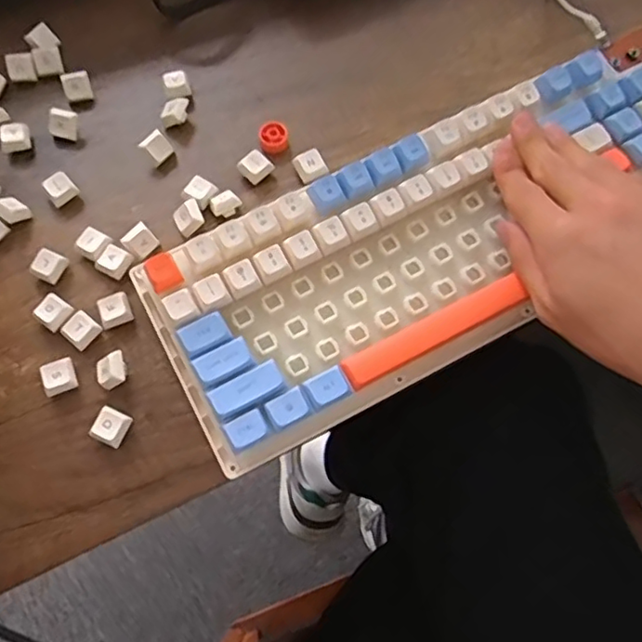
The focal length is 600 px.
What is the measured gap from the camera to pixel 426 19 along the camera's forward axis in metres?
0.434

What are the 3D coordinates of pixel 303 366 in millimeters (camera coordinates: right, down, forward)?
(-11, 25, 326)

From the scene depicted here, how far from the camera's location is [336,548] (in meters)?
1.012

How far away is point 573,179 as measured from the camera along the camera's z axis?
1.068 feet

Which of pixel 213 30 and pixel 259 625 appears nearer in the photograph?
pixel 213 30

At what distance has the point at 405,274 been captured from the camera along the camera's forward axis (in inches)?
13.64

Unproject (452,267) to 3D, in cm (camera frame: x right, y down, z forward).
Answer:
(7.4, -3.1, 35.0)

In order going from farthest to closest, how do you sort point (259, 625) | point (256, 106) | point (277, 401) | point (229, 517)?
1. point (229, 517)
2. point (259, 625)
3. point (256, 106)
4. point (277, 401)

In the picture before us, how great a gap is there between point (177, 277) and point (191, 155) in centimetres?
10.5

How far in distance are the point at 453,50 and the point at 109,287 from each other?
0.292 metres

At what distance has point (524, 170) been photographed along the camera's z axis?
352mm

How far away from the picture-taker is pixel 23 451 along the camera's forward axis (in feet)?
1.057

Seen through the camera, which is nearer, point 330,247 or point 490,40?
point 330,247

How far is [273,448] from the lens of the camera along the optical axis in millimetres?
330

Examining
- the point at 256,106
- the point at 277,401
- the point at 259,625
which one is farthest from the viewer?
the point at 259,625

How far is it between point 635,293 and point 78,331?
28.6 cm

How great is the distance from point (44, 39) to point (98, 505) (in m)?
0.319

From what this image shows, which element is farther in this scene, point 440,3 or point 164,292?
point 440,3

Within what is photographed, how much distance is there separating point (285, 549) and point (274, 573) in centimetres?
4.2

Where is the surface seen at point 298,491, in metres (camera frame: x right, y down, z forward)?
(-0.032, 0.220, 0.770)

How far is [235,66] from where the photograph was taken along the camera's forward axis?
0.414 meters

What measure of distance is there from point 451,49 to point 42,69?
0.947ft

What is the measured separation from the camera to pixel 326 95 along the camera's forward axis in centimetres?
40.6
